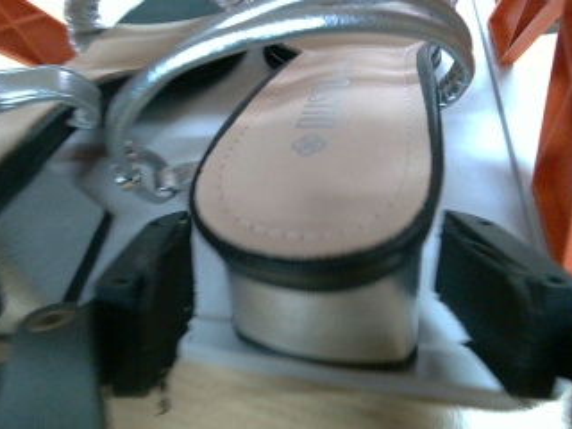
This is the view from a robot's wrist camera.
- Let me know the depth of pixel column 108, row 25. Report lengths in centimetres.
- 21.7 centimetres.
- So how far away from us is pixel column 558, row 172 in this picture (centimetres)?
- 11.4 centimetres.
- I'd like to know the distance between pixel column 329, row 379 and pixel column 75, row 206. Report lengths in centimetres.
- 10.1 centimetres.
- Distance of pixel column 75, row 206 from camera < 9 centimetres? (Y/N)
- N.
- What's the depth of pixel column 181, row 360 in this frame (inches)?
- 4.8 inches.
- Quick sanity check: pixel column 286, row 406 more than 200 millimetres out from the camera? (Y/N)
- N.
